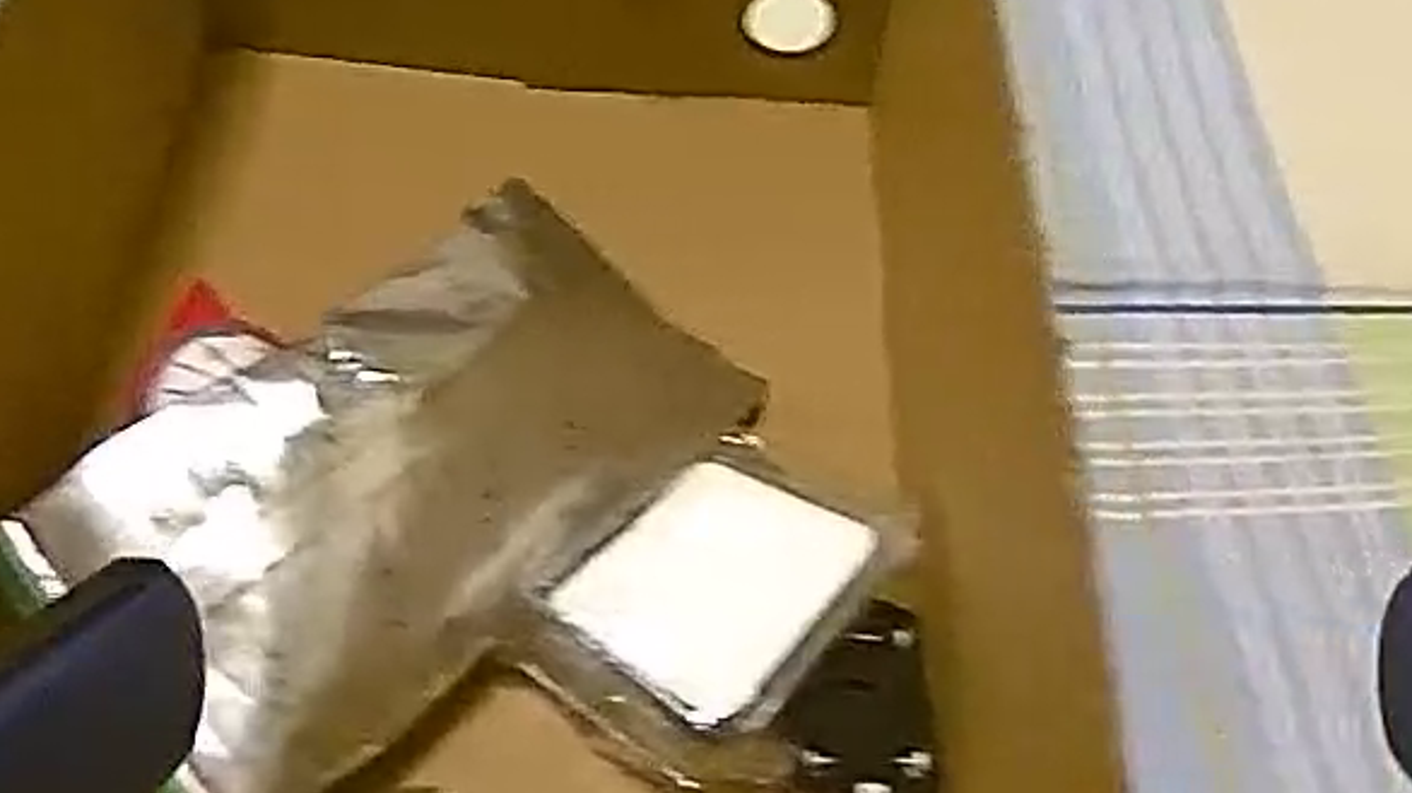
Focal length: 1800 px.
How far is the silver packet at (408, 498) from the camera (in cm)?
38.8
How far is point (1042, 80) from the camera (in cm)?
59.0
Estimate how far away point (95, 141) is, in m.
0.42
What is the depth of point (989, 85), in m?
0.39
